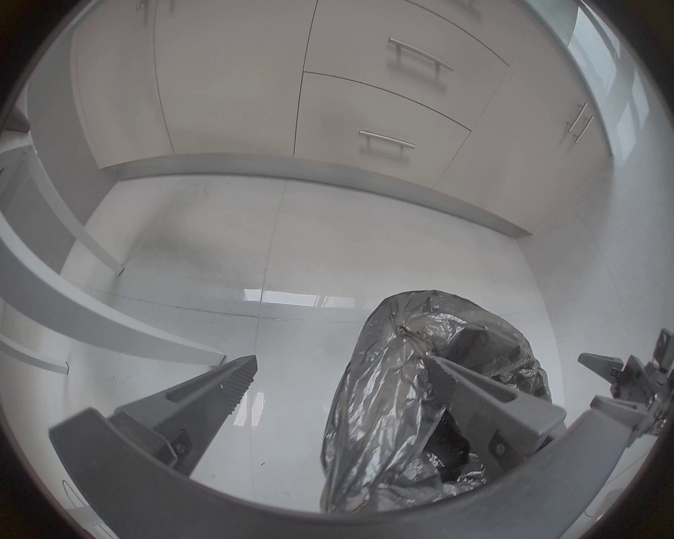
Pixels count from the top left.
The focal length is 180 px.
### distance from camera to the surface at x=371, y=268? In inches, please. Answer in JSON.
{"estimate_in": 18.0}

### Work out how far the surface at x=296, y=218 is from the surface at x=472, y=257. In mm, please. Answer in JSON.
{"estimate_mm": 644}

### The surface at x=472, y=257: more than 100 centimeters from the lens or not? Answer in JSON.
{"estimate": false}

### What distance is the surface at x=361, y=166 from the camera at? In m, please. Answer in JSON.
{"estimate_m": 0.483}

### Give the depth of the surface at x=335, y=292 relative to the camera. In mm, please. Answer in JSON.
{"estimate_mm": 403}

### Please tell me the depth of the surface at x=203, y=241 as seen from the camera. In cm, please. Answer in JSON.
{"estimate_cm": 38.9}

